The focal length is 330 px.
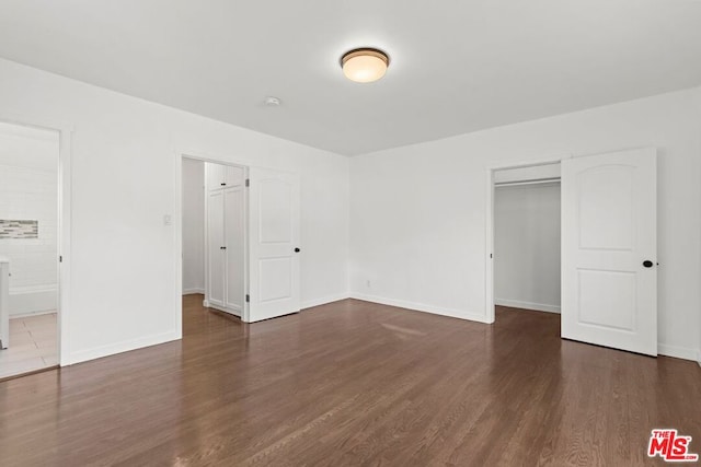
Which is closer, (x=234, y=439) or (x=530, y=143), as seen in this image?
(x=234, y=439)

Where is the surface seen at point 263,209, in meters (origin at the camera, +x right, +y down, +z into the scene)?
(-1.24, -0.34, 4.75)

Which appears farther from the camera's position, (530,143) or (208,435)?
(530,143)

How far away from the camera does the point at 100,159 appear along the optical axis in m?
3.26

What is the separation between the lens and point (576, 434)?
6.64 feet

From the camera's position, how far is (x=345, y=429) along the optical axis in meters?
2.09

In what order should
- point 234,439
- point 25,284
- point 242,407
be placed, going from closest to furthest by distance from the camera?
point 234,439 < point 242,407 < point 25,284

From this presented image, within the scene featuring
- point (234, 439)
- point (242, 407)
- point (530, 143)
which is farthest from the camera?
point (530, 143)

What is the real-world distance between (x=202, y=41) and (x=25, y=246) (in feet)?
16.1

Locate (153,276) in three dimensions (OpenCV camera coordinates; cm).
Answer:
(-215, 47, 364)

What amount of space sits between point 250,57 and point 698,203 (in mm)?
4368

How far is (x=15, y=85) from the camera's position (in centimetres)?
280

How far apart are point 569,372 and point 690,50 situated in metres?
2.77

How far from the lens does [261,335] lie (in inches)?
158

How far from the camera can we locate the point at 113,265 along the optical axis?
3.34 m

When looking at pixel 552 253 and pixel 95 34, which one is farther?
pixel 552 253

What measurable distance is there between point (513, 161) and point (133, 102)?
4467 mm

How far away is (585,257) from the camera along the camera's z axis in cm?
372

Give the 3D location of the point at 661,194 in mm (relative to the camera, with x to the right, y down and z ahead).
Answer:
(3185, -405, 3408)

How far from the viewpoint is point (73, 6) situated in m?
2.09

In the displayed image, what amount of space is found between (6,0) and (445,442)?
378cm

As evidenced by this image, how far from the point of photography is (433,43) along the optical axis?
2.46m

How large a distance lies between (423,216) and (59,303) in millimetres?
4462
